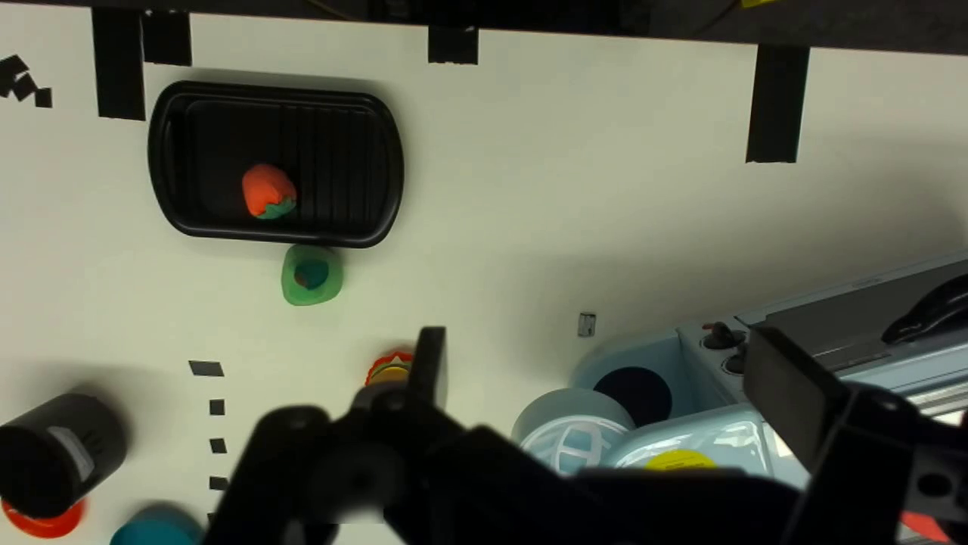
(1) If you guide a person facing the camera toward the black plate at column 321, row 133 by clock directions, with 12 straight ahead, is it closer to 9 o'clock or 3 o'clock?
Solution: 3 o'clock.
(2) Suppose you set the black plate at column 321, row 133 and the orange plushie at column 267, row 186 one over the other. Which one could fully conceal the other beneath it, the black plate at column 321, row 133 or the orange plushie?
Solution: The black plate.
(3) If a camera's view just spans the black plate at column 321, row 133, would the orange plushie at that same distance fit inside it too?
Solution: Yes.
(4) The orange plushie would end up on which side, right or left, if the picture were turned through 360°?
Solution: Left.
